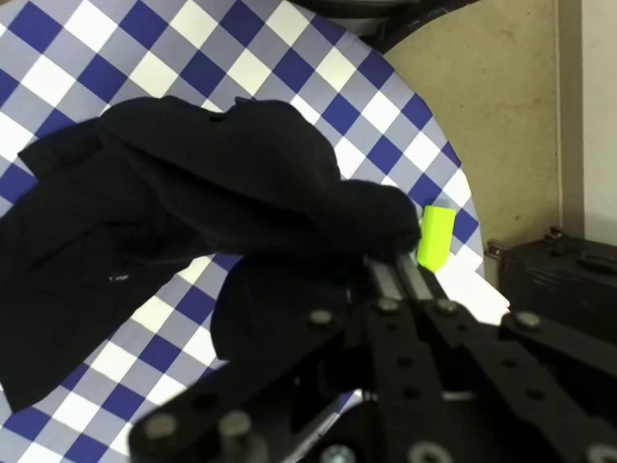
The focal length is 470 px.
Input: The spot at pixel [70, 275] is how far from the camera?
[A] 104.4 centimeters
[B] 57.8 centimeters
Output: [B]
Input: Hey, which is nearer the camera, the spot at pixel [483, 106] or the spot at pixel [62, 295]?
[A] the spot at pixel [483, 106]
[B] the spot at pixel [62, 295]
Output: [B]
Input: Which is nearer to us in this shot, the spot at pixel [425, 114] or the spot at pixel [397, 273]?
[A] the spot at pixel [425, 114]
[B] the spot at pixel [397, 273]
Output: [B]
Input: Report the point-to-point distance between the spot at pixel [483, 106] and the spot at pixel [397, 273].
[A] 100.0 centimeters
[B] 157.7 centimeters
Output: [B]
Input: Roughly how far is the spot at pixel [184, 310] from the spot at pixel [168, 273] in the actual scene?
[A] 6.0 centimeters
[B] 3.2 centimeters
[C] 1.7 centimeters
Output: [A]
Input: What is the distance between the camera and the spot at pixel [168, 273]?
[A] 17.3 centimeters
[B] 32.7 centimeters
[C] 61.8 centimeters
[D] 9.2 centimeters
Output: [C]
